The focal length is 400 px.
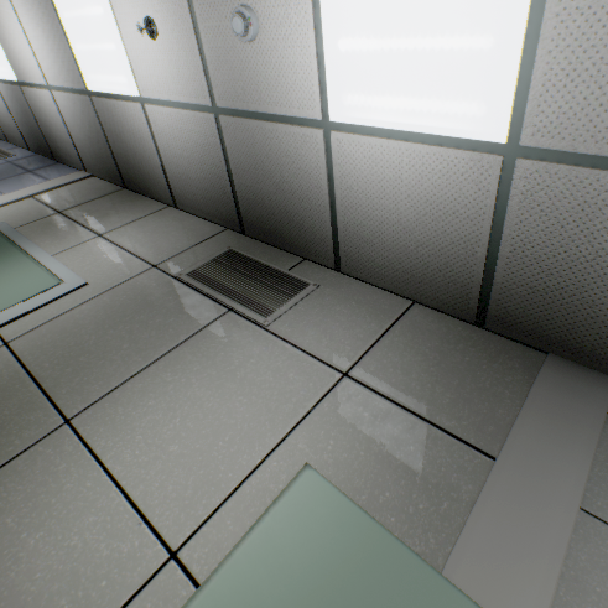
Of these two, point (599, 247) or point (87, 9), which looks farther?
point (87, 9)

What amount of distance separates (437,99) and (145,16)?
225 cm

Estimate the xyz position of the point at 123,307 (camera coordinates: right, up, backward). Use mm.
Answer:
(-1186, -11, -2734)

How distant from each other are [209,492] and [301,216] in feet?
5.63

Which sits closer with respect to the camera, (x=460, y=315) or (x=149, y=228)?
(x=460, y=315)

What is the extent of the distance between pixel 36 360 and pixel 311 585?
2.04 metres

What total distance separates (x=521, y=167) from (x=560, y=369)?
3.23ft

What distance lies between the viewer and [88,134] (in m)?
4.39

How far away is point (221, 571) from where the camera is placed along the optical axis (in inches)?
48.4

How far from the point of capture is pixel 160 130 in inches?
131

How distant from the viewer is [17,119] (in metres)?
5.81

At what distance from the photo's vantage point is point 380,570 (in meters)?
1.19

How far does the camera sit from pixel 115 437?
194 centimetres

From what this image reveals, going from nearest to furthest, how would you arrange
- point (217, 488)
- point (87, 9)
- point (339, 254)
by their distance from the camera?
point (217, 488) → point (339, 254) → point (87, 9)

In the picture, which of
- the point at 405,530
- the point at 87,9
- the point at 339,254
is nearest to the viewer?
the point at 405,530

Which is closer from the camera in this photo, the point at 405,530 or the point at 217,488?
the point at 405,530

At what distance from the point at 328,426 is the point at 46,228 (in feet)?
11.5

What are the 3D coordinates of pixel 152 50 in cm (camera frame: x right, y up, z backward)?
(-108, 184, -281)

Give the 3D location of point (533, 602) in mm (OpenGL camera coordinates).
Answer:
(697, -897, -1227)

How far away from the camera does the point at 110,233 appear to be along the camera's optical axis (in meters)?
3.65

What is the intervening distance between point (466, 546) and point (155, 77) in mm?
3436

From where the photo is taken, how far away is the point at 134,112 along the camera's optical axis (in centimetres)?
346

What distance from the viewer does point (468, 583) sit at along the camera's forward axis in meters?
1.29
